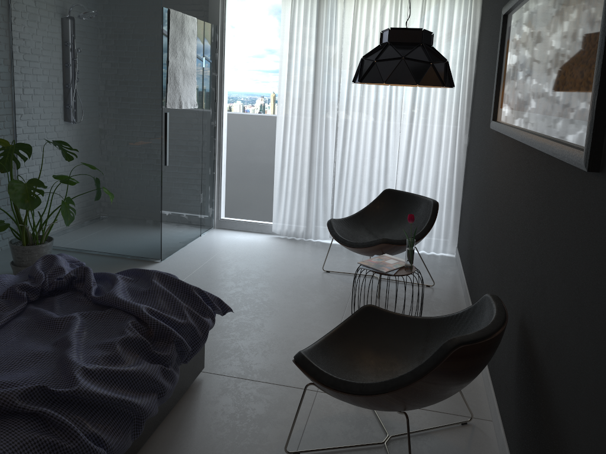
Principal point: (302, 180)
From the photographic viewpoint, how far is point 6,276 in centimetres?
248

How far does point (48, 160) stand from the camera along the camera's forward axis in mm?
4550

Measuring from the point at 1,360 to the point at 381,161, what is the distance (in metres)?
3.79

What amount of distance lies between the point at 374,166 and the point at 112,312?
338 cm

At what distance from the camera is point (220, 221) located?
18.4 ft

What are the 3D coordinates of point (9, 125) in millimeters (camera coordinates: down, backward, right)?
(-480, -4522, -2537)

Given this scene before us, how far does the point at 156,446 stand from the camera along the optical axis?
7.22 ft

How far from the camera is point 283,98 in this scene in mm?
5203

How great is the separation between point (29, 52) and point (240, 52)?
1919 millimetres

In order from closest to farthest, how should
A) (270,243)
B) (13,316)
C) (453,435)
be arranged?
(13,316), (453,435), (270,243)

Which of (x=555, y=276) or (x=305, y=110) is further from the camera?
(x=305, y=110)

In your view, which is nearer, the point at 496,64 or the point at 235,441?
the point at 235,441

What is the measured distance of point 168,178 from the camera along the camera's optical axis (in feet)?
14.6

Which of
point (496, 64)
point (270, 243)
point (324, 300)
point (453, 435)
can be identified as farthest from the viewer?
point (270, 243)

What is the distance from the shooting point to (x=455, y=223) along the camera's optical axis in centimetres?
500

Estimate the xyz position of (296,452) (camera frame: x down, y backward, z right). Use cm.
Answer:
(114, -219, -3)

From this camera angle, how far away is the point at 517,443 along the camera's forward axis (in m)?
2.01

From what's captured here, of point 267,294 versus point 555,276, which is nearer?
point 555,276

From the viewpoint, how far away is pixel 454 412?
100 inches

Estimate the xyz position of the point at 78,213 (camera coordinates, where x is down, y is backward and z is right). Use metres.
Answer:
(0.29, -4.57, -1.96)

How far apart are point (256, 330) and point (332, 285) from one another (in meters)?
0.99

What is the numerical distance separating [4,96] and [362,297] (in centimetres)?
341

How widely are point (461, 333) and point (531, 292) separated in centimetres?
44
